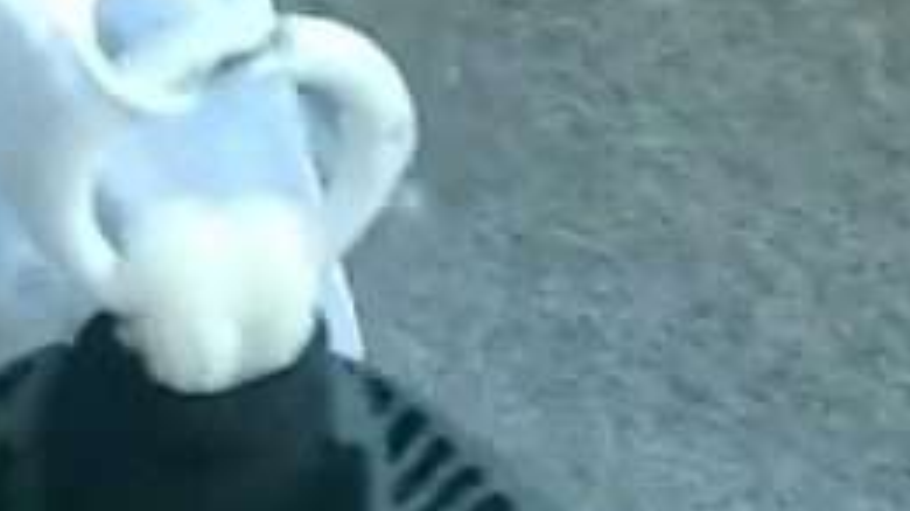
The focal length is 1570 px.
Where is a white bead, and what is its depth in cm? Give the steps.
Pixel: (204, 281)
Opposite edges: (113, 303), (316, 293)
Size in the image = √((316 − 113)² + (303 − 293)²) = 203 px
Real size ≈ 1.5 cm
Depth = focal length × real size / size in the image = 1570 × 1.5 / 203 = 11.6 cm
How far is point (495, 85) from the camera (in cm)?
35.7
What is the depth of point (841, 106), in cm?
36.6
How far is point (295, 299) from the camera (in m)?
0.115
